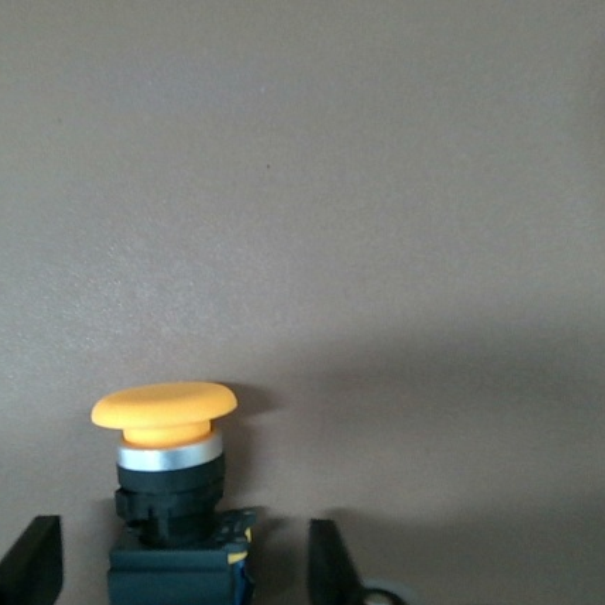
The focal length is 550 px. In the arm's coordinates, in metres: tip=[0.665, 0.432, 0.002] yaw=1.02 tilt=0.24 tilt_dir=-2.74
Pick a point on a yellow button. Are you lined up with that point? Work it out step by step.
Yellow button: at (171, 564)
Spot straight below the gripper: (189, 540)
Offset right in the picture ≈ 0.002 m
Offset up in the picture ≈ 0.002 m
Picture right, in the arm's axes = (cos(yaw), sin(yaw)) = (cos(1.02), sin(1.02)) = (0.523, 0.852)
Picture up, in the arm's axes = (-sin(yaw), cos(yaw)) = (-0.852, 0.523)
Move = offset right * picture right + offset up * picture up = 0.002 * (0.523, 0.852) + 0.002 * (-0.852, 0.523) = (-0.001, 0.003) m
New position = tip + move = (0.665, 0.432) + (-0.001, 0.003) = (0.664, 0.435) m
Length of the move = sqrt((-0.001)^2 + 0.003^2) = 0.003 m
Lined up (within 0.02 m)? 0.003 < 0.02, so yes
